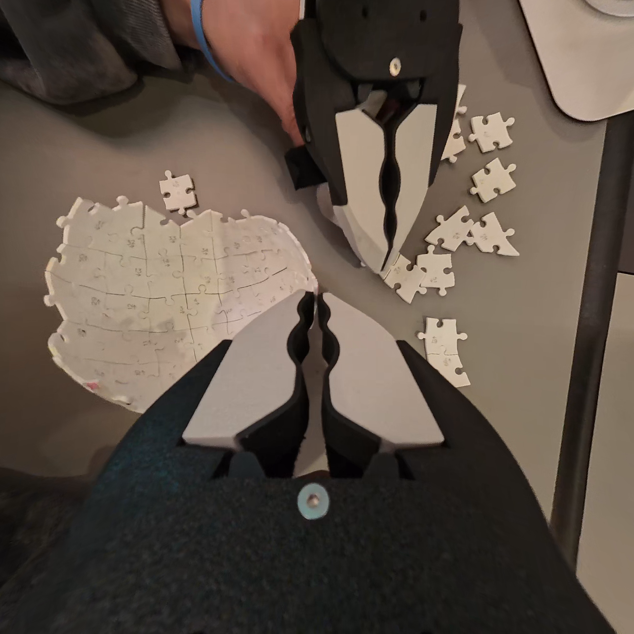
The camera depth at the half-built puzzle ball located at (154, 291) is 182 millimetres.
Checking the spot at (420, 74) against the spot at (594, 142), the one with less depth is the spot at (420, 74).
From the viewpoint of this photo, the spot at (252, 132) is 229 millimetres away.
Measured from the camera, the spot at (538, 106) is 222 millimetres away.
The distance from the camera to the spot at (601, 48) is 218 millimetres.
The depth of the spot at (581, 620) is 40 millimetres.
From the viewpoint of this photo, the spot at (9, 70) is 225 millimetres away.
